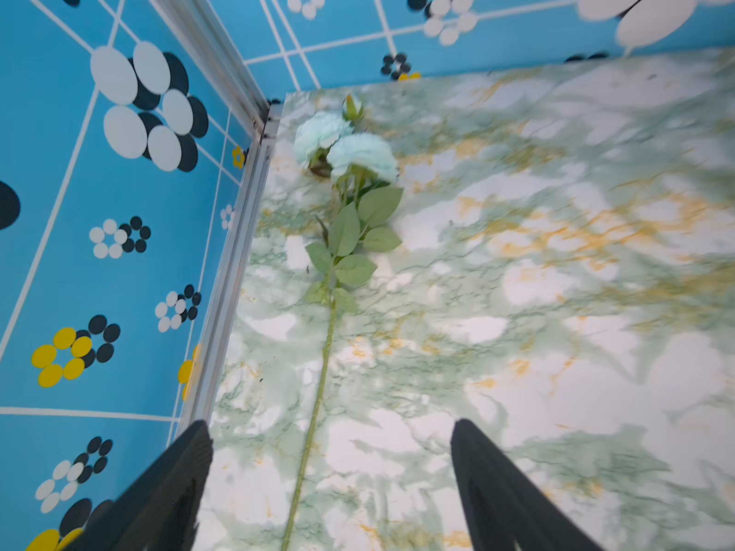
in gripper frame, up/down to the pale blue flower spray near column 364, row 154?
up: 37 mm
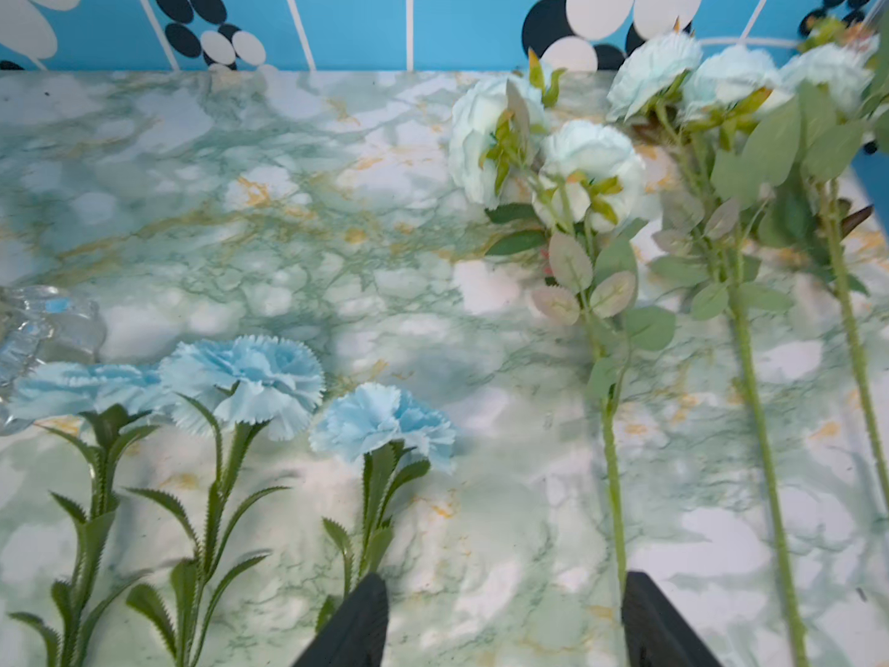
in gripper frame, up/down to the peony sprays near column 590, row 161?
up: 76 mm
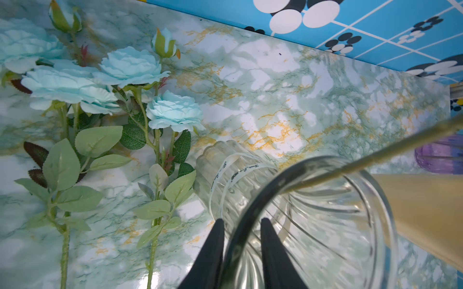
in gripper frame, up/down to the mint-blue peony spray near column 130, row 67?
up: 72 mm
